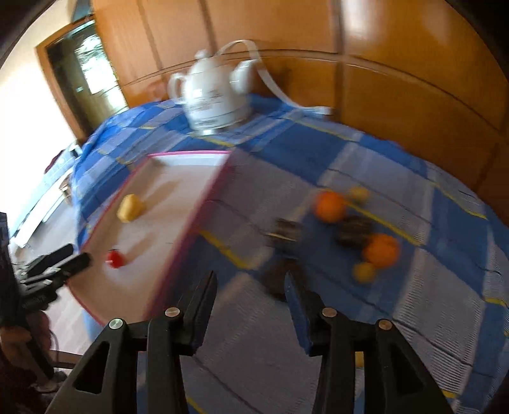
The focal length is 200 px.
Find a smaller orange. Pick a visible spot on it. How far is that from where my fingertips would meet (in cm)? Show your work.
Where the fingertips would meet: pixel (252, 276), depth ~ 12.9 cm
Smaller orange: pixel (329, 206), depth ~ 20.9 cm
Forward = object depth - fingertip depth = 20.9 - 12.9 = 8.0 cm
Right of the fingertips ~ 8.9 cm
Down from the fingertips ~ -5.5 cm
Straight-line distance = sqrt(forward**2 + right**2 + down**2) = sqrt(8.0**2 + 8.9**2 + (-5.5)**2) = 13.2 cm
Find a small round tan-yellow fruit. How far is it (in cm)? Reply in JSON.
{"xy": [365, 272], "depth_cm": 17.2}
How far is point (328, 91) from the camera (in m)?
0.345
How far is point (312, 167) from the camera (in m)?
0.291
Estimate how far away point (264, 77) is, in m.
0.333
